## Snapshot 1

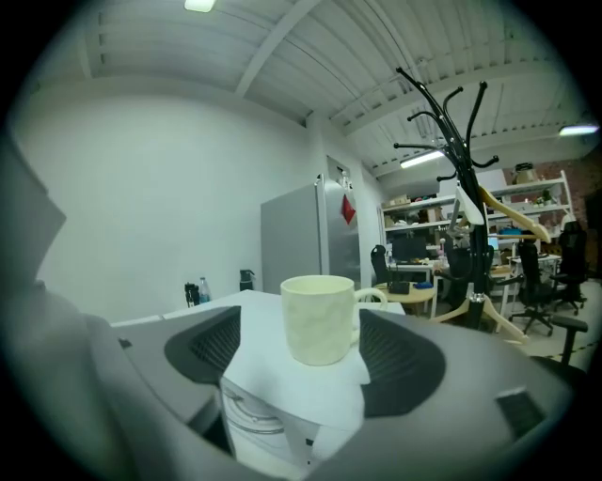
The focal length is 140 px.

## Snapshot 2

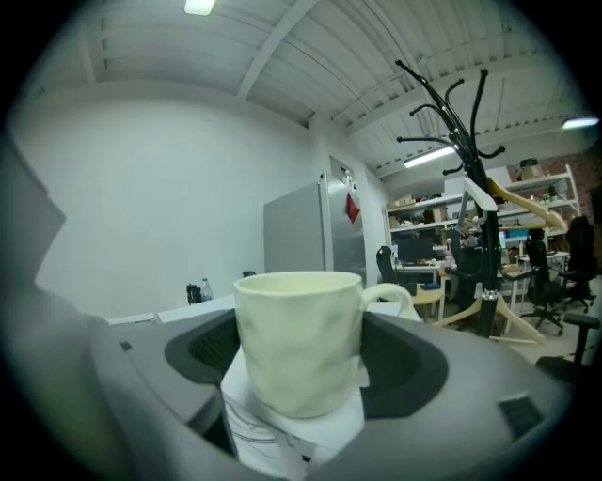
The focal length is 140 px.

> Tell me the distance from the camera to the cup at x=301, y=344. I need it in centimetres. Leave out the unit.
5.0
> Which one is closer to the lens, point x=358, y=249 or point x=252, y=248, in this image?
point x=358, y=249
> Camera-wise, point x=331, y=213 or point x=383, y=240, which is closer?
point x=331, y=213
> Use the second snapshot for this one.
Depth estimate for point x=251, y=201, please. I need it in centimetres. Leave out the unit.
106.4
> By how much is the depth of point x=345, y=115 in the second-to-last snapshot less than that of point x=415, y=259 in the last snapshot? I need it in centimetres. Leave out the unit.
45.6
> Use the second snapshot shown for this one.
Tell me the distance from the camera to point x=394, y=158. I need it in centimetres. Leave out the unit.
250.3
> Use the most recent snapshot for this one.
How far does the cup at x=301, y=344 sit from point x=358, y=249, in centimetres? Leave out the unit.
87.0
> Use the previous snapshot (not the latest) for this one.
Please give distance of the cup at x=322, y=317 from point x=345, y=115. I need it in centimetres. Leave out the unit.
245.7
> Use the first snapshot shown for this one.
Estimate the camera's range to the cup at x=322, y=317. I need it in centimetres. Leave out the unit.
12.2
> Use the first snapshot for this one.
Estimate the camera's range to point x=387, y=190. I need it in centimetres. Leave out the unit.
302.6
